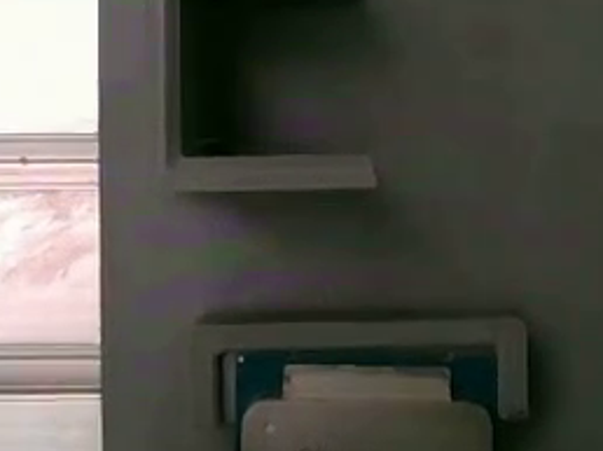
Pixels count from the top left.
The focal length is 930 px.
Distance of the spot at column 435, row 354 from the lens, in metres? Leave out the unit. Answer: 0.163
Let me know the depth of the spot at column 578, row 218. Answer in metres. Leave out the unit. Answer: 0.173
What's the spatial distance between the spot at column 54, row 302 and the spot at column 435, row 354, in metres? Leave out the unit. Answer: 0.072
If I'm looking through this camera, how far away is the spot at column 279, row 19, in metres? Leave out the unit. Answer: 0.170
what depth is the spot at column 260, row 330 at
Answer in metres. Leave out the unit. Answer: 0.163
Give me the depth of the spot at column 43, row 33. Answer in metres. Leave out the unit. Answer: 0.175
